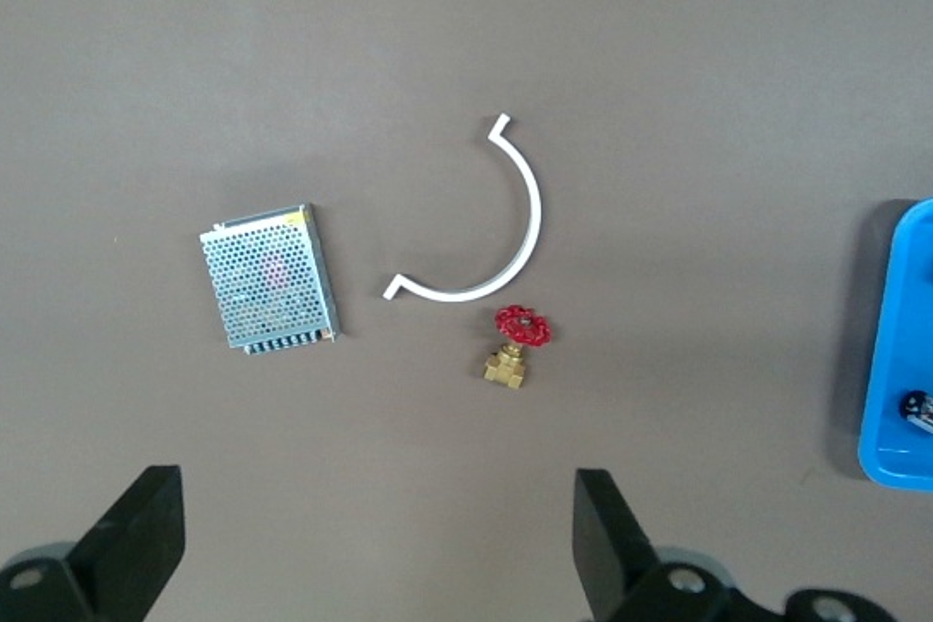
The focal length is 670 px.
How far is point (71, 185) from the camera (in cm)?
64.4
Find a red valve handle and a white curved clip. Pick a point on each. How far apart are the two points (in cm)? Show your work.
Red valve handle: pixel (519, 322), depth ≈ 60.0 cm
White curved clip: pixel (401, 281), depth ≈ 61.4 cm
Difference across the image ≈ 11.3 cm
Depth difference = 61.4 − 60.0 = 1.4 cm
Distance = √(difference across the image² + depth difference²) = √(11.3² + 1.4²) = 11.4 cm
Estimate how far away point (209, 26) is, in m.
0.615
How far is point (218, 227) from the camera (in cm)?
60.4
